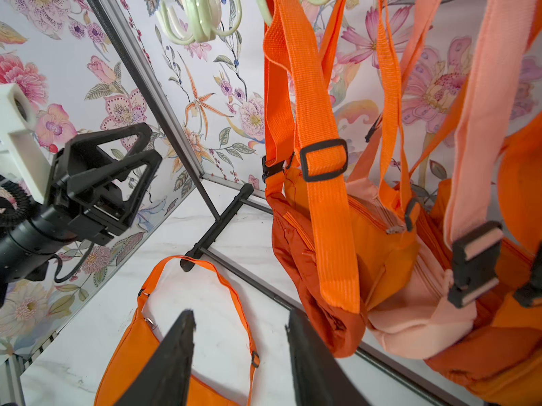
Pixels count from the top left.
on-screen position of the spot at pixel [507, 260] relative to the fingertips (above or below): Above.
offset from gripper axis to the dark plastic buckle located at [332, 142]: Right by 0.076 metres, up by 0.039 metres.
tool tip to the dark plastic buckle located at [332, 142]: 0.153 metres.
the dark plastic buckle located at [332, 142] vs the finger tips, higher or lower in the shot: Higher.
